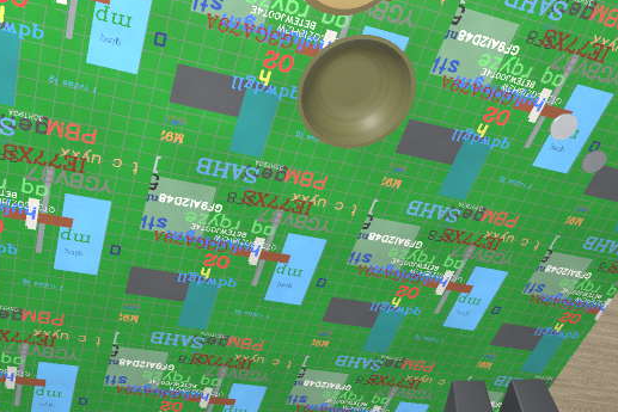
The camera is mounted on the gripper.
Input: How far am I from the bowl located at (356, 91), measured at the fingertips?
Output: 34 cm
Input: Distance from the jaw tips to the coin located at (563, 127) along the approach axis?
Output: 33 cm
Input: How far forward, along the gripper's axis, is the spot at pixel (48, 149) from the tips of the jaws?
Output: 29 cm
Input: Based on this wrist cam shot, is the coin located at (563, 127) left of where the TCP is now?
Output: no
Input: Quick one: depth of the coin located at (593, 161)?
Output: 50 cm
